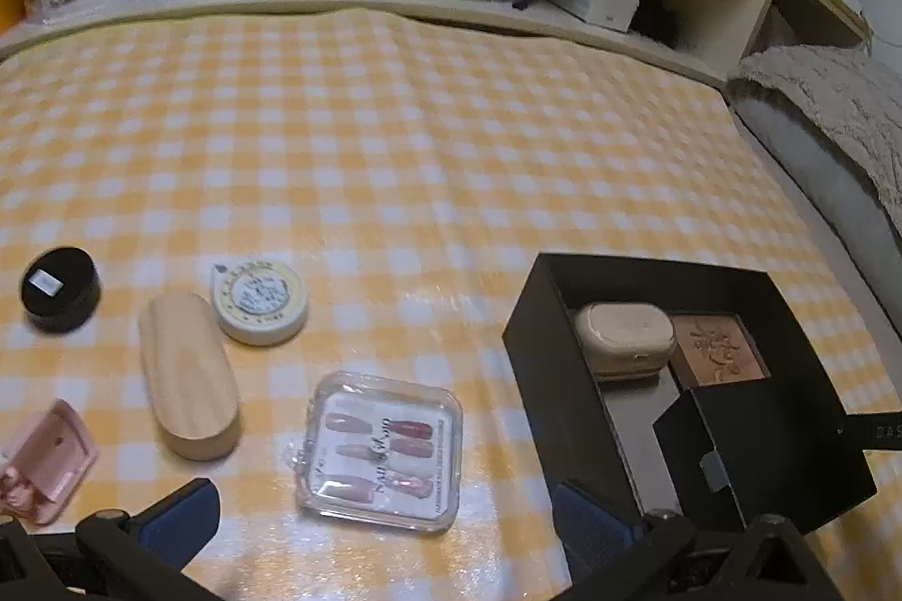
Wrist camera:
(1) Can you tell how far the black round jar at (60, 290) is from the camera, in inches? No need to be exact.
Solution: 9 inches.
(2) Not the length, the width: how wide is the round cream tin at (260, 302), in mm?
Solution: 49 millimeters.
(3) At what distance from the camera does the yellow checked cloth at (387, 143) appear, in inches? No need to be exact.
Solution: 14 inches.
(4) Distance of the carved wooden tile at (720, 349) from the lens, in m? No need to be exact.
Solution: 0.29 meters.
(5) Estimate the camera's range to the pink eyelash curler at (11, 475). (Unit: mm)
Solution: 167 millimeters.
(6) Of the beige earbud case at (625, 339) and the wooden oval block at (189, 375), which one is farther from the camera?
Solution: The beige earbud case.
